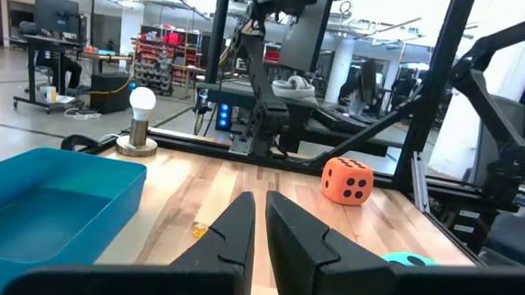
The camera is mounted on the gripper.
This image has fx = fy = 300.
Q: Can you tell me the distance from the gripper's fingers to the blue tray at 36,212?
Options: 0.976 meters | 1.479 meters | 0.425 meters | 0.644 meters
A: 0.425 meters
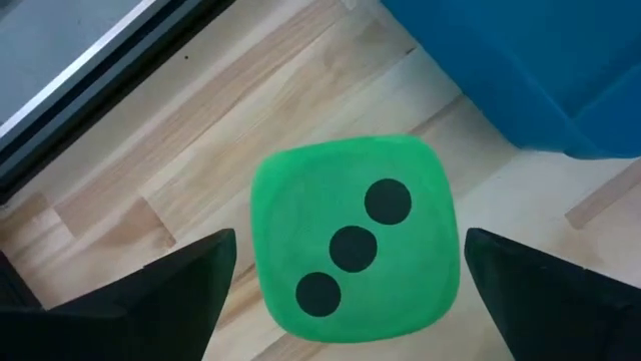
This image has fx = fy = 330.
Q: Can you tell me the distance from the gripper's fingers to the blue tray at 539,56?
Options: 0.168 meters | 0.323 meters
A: 0.168 meters
